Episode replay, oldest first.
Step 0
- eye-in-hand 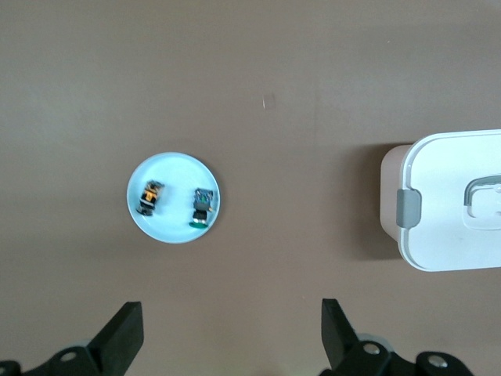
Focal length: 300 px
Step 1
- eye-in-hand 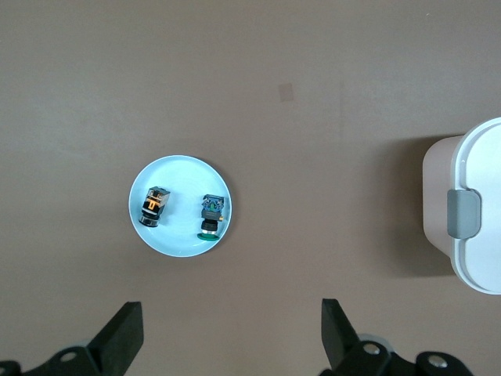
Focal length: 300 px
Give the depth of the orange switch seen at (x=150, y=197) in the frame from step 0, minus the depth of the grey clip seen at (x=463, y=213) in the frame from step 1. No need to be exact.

0.20 meters

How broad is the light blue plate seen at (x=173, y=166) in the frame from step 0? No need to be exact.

about 0.19 meters

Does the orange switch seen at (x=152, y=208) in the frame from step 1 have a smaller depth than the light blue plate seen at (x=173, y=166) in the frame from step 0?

yep

